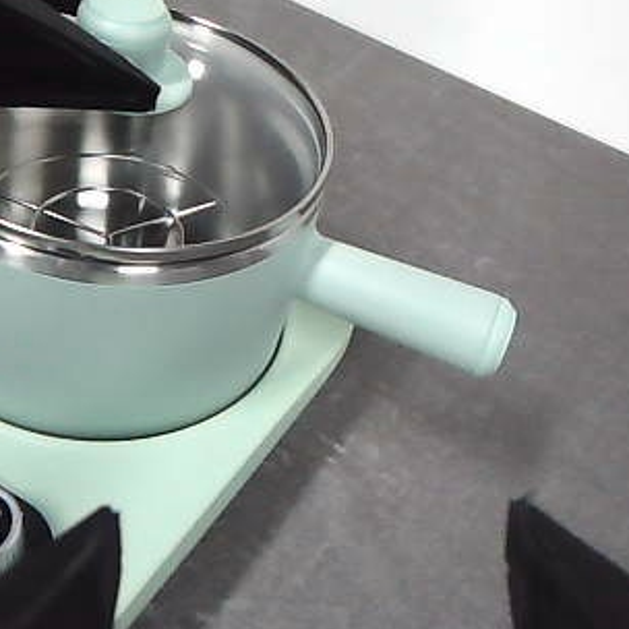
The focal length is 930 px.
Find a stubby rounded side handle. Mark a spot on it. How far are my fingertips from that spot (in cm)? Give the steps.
Where the fingertips would meet: at (319, 534), depth ~ 12.3 cm
Stubby rounded side handle: at (454, 323), depth ~ 33.9 cm
Ahead = object depth - fingertip depth = 33.9 - 12.3 = 21.6 cm
Right of the fingertips ~ 5.1 cm
Down from the fingertips ~ -2.5 cm
Distance = sqrt(ahead**2 + right**2 + down**2) = sqrt(21.6**2 + 5.1**2 + (-2.5)**2) = 22.3 cm
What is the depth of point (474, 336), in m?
0.34
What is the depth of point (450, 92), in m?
0.70
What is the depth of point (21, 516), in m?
0.30
